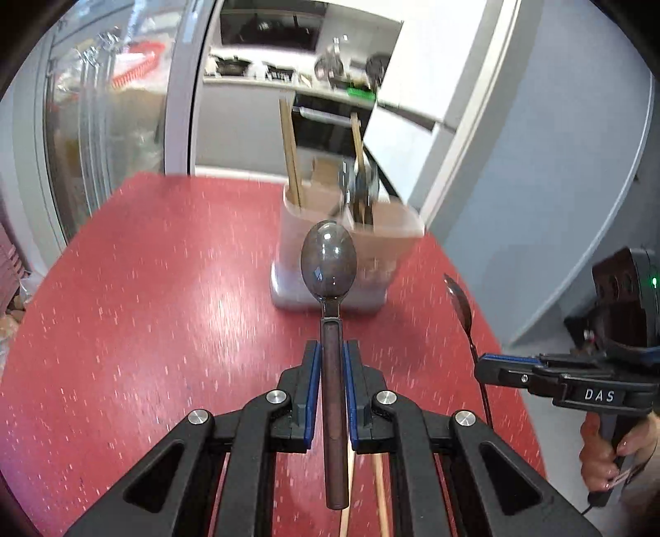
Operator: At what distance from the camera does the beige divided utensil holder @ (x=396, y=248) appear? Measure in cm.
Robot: 29.4 centimeters
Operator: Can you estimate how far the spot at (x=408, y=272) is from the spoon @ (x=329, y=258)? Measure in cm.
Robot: 35.4 centimeters
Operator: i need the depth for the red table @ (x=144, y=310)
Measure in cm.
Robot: 25.5 centimeters
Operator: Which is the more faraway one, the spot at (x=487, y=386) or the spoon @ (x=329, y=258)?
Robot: the spot at (x=487, y=386)
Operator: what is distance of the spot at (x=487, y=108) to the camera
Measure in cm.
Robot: 38.8 centimeters
